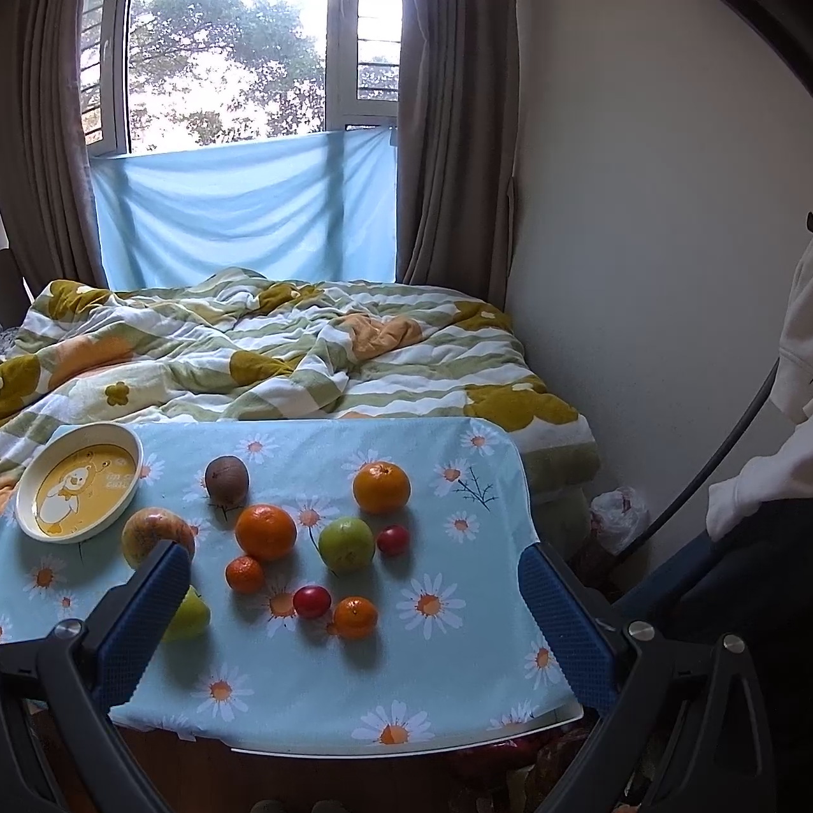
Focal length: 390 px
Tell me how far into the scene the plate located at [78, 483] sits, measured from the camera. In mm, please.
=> Around 424 mm.
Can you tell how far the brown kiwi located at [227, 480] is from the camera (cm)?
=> Around 40.6 cm.
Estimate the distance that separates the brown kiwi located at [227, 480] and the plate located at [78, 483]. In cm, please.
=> Around 22.8 cm.
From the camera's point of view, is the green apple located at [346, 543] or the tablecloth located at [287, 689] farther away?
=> The green apple.
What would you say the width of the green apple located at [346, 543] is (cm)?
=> Around 5.0 cm.
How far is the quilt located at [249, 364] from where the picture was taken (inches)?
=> Around 35.0 in.
